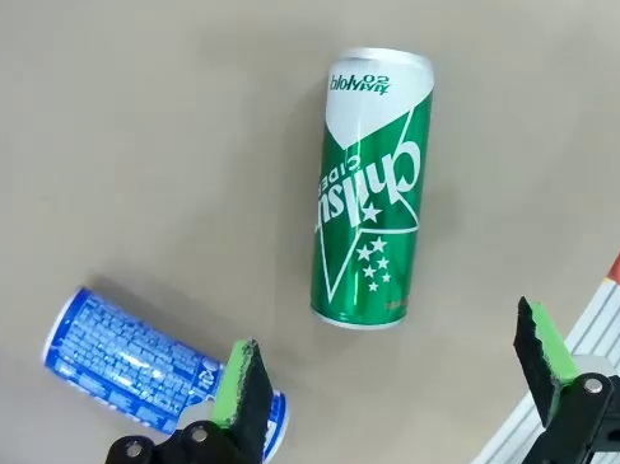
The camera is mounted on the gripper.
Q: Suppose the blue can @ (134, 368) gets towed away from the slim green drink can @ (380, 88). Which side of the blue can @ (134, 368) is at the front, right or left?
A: Left.
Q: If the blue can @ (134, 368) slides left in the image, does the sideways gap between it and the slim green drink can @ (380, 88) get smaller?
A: No.
